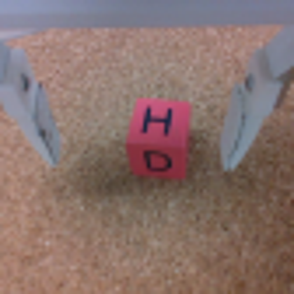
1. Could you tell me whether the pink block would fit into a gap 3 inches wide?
yes
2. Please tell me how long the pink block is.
1.9 inches
